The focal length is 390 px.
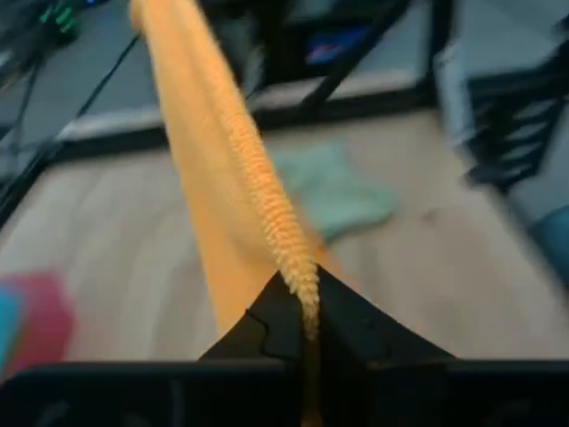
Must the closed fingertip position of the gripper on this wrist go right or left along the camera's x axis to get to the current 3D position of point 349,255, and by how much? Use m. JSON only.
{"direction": "right", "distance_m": 0.068}

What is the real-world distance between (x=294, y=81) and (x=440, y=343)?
0.56m

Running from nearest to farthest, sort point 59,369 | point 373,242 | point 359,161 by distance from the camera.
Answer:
point 59,369 → point 373,242 → point 359,161

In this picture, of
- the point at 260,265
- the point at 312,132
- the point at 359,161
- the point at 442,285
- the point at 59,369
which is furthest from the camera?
the point at 312,132

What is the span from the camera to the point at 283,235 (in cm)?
9.8

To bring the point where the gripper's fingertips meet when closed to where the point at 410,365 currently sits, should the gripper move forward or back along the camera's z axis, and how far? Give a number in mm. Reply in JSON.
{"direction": "back", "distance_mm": 64}

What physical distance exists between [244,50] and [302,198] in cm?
30.6

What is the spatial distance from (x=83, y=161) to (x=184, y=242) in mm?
324

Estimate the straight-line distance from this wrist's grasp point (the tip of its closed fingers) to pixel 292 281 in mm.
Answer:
21

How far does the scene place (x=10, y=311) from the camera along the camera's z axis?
0.34 meters

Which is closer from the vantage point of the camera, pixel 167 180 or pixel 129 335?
pixel 129 335

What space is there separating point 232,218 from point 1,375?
0.32 metres

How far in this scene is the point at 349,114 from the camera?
2.113ft

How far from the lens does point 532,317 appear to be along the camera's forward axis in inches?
14.39

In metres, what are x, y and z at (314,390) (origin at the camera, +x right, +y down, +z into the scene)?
(0.007, 0.039, 0.084)

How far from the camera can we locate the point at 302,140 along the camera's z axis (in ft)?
2.02

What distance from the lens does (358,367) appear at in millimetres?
61

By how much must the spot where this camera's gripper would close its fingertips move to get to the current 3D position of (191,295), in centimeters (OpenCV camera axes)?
(-11.2, 7.4, 32.2)

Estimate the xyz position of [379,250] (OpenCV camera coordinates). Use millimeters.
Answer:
(109, 43, 445)

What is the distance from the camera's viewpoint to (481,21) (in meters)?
2.59

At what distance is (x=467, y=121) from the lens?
0.59m

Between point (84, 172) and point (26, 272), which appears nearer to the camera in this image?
point (26, 272)

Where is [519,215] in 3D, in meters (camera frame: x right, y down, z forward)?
(0.274, 0.002, 0.458)

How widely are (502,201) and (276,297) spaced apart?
47.7cm

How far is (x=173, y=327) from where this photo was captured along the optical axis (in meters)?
0.41

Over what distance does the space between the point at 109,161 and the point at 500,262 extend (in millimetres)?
611

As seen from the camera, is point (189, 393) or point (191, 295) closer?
point (189, 393)
